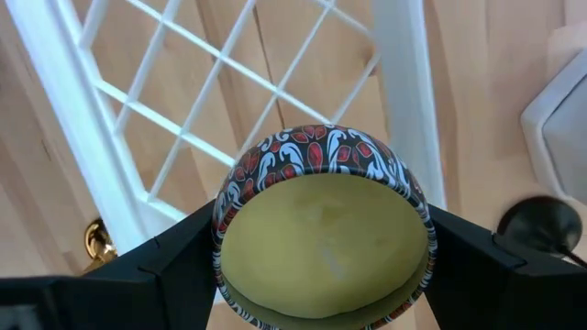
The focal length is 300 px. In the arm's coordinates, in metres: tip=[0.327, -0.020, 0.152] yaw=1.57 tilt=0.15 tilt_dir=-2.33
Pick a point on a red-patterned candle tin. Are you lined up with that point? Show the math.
Red-patterned candle tin: at (323, 233)
Where the gripper would land: (321, 215)
Offset right in the picture ~ 0.001 m
Offset up in the picture ~ 0.002 m
Picture right, in the arm's axes = (cos(yaw), sin(yaw)) = (cos(1.57), sin(1.57)) = (0.001, 1.000)
Picture up, in the arm's axes = (-sin(yaw), cos(yaw)) = (-1.000, 0.001)
Move = offset right * picture right + offset up * picture up = 0.001 * (0.001, 1.000) + 0.002 * (-1.000, 0.001) = (-0.002, 0.001) m
Goal = tip + move = (0.327, -0.020) + (-0.002, 0.001) = (0.325, -0.019) m
Distance to move = sqrt((-0.002)**2 + 0.001**2) = 0.002 m
Lined up (within 0.02 m)? 0.002 < 0.02, so yes
